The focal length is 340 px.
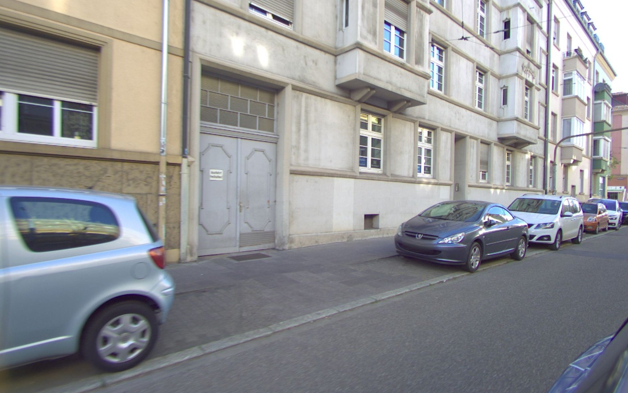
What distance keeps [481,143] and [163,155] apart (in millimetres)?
14259

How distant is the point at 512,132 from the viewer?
16927 mm

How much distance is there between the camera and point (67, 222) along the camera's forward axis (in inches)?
144

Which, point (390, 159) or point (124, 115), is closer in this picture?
point (124, 115)

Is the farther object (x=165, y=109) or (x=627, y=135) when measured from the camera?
(x=627, y=135)

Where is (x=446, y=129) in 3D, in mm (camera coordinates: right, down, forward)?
(5355, -2597, 13785)

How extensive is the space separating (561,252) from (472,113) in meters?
7.48

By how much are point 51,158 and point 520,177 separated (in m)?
21.2

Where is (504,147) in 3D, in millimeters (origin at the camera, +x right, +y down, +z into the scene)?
(9836, -2453, 17760)

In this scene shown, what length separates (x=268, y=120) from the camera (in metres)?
9.13

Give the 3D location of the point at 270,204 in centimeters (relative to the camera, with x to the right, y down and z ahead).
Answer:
(-111, 19, 855)

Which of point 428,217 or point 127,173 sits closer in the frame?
point 127,173

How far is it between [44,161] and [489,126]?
1719cm

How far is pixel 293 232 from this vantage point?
8.67 meters

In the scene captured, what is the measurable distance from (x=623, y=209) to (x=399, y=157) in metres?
16.8

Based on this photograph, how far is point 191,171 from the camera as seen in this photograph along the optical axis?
6869 mm

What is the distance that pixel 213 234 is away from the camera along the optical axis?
7549 mm

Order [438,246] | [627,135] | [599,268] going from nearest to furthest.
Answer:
1. [438,246]
2. [599,268]
3. [627,135]

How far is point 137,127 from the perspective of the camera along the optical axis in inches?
245

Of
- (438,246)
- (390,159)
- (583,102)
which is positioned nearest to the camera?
(438,246)

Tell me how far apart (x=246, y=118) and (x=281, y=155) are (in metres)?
1.20

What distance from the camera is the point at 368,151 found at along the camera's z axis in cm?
1088

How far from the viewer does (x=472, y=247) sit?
22.9ft
